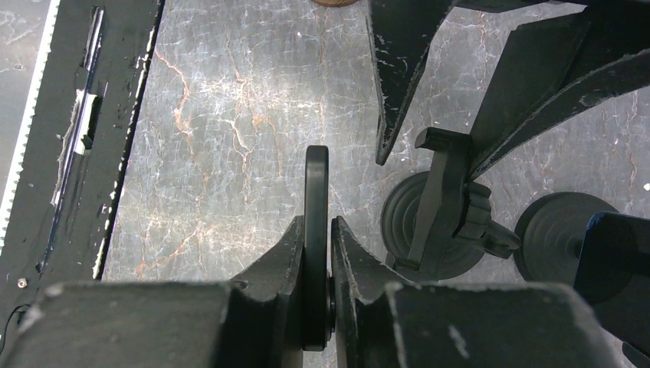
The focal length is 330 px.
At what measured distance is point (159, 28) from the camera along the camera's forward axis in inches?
14.77

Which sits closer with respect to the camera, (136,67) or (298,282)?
(298,282)

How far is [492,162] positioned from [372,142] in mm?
206

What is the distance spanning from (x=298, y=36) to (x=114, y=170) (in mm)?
256

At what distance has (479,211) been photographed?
15.9 cm

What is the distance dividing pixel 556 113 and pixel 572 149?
286 mm

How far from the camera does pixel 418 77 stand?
0.404ft

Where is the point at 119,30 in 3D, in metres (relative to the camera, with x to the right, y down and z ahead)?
(-0.234, -0.177, 0.376)

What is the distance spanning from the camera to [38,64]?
0.378 meters

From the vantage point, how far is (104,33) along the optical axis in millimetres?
377

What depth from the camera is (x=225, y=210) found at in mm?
363

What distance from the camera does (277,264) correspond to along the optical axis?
0.090 meters

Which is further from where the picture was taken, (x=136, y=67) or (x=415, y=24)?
(x=136, y=67)

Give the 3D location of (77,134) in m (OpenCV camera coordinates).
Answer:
(-0.280, -0.058, 0.374)

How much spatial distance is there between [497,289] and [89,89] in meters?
0.461

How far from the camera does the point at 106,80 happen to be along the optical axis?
14.81 inches

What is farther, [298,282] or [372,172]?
[372,172]
